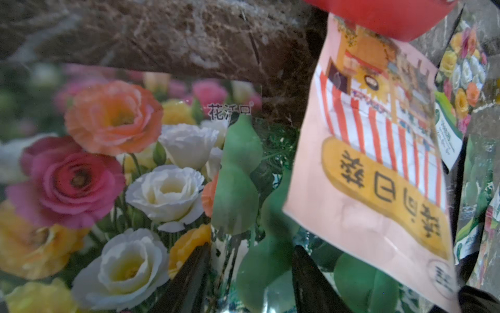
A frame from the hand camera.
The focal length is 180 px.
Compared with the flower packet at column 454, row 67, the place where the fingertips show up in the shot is lower.
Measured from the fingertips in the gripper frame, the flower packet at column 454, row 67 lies 25 cm right, 8 cm up and 17 cm forward.
